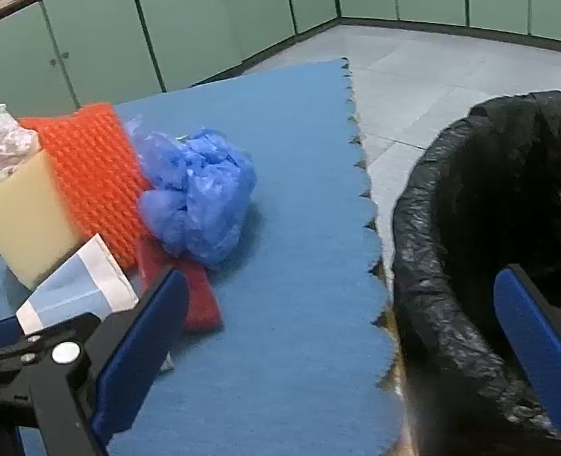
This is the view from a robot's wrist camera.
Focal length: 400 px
I wonder if the spot at pixel 449,325 is further away from the camera than the spot at pixel 378,339.
Answer: nope
I wonder if the spot at pixel 333,0 is further away from the camera than the spot at pixel 198,451.
Answer: yep
I wonder if the spot at pixel 80,86 is further away from the camera than the spot at pixel 386,176.
Answer: yep
What's the distance to the spot at pixel 229,171 from the camera position? Report lengths in cm. Round it.
Answer: about 26 cm
Can you estimate how far the spot at pixel 378,339 is from the spot at pixel 449,325? Report lengths in cm. Round it.
Answer: about 4 cm
